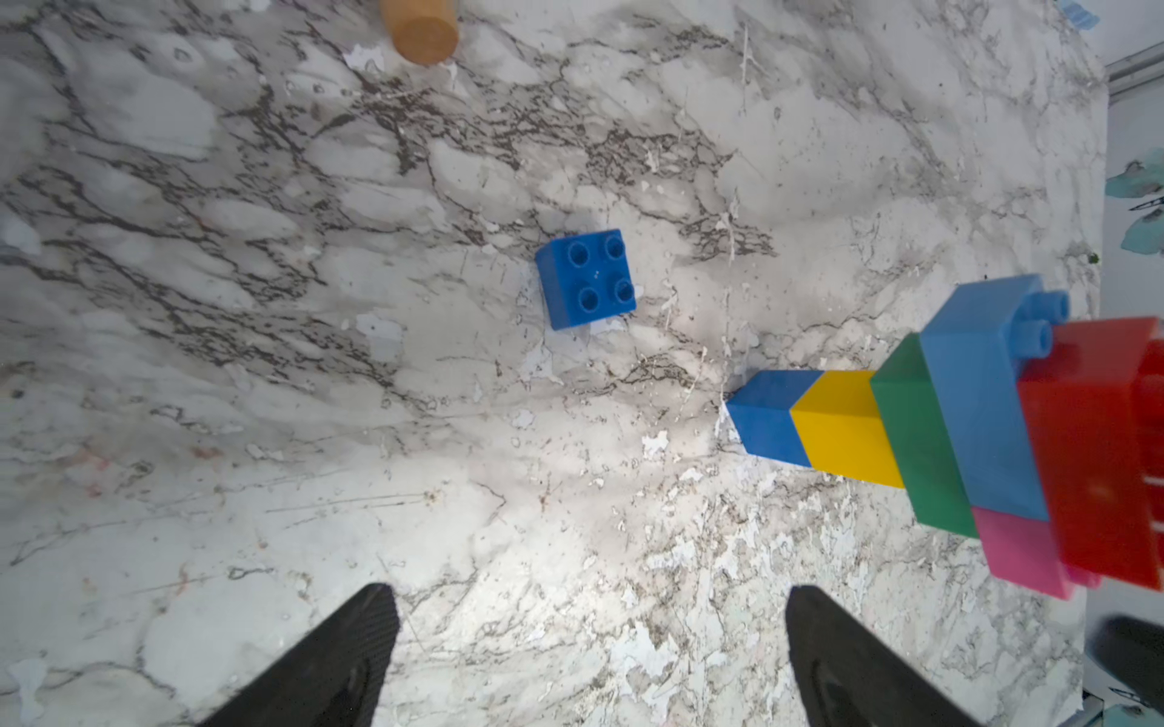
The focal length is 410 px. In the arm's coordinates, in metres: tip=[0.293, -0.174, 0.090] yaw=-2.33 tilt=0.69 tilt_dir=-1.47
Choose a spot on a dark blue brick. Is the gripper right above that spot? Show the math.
Dark blue brick: pixel (584, 271)
Spot straight below the gripper: (495, 510)
Gap right in the image ≈ 0.029 m
Gap up in the image ≈ 0.089 m
Image right, in the arm's axes = (cos(yaw), sin(yaw)) = (cos(-2.33), sin(-2.33)) = (-0.688, -0.725)
Image up, in the arm's axes = (-sin(yaw), cos(yaw)) = (0.725, -0.688)
Move = gap right * image right + gap up * image up = 0.029 * (-0.688, -0.725) + 0.089 * (0.725, -0.688) = (0.045, -0.082) m
Target = tip + move = (0.293, -0.174) + (0.045, -0.082) = (0.338, -0.256) m
Length of the move = sqrt(0.045^2 + (-0.082)^2) = 0.094 m
Lined up (within 0.02 m)? 0.094 >= 0.02, so no
